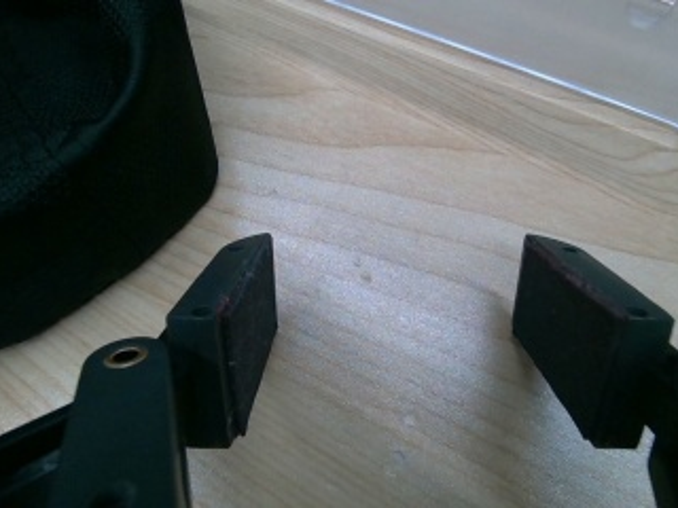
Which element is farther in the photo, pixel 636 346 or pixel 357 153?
pixel 357 153

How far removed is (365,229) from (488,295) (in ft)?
0.126

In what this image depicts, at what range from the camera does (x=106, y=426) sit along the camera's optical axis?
0.053 metres

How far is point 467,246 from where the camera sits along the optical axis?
129mm

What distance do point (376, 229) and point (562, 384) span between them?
0.218 feet

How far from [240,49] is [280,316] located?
10.5 cm

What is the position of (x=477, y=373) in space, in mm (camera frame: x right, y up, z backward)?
(34, -29, -112)

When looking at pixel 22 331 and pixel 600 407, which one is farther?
pixel 22 331

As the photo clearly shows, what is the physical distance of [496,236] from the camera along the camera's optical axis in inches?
5.11

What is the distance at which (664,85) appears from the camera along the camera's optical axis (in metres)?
0.139

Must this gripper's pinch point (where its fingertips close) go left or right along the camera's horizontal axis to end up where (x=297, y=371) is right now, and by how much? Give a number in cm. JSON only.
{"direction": "left", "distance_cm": 2.4}

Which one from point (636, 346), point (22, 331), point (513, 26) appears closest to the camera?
point (636, 346)

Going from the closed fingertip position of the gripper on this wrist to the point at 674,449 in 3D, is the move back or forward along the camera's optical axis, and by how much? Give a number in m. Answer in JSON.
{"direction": "back", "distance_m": 0.050}

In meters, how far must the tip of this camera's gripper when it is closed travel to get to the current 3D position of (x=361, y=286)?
0.014

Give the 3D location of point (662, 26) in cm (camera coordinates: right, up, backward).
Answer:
(9.3, 6.5, -12.7)

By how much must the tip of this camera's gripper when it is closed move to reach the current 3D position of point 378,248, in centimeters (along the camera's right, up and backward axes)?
(-0.3, 0.8, -1.7)

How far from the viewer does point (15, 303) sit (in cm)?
10.9

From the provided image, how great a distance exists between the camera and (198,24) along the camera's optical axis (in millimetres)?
177

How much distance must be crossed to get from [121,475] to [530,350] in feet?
0.268

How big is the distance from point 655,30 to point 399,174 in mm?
85

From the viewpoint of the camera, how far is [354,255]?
0.128 m

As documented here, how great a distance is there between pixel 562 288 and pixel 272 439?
2.80 inches

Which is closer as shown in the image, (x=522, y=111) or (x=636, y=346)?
(x=636, y=346)

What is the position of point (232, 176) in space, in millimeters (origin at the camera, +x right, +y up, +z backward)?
(-32, 24, -142)

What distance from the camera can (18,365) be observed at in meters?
0.117

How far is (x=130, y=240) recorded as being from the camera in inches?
4.74

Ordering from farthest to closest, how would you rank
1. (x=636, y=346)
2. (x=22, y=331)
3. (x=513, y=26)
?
1. (x=513, y=26)
2. (x=22, y=331)
3. (x=636, y=346)
